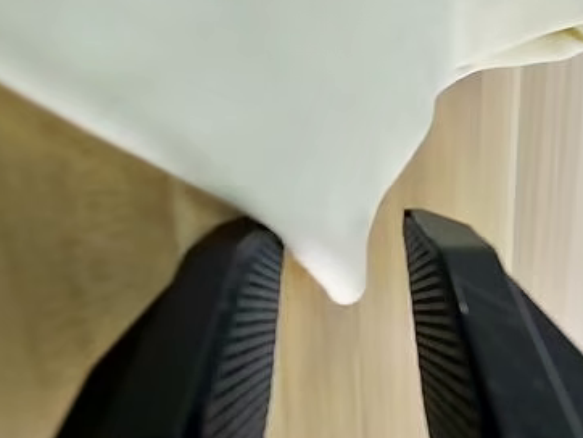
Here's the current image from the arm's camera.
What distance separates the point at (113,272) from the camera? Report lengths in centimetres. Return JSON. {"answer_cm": 8.6}
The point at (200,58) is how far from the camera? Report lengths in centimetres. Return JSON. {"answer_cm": 9.2}
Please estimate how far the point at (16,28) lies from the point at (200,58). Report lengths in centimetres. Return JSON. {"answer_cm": 3.1}
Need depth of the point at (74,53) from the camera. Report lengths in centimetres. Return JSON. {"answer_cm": 7.8}
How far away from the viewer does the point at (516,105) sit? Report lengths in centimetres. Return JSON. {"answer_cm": 19.5}
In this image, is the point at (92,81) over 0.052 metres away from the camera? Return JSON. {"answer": true}
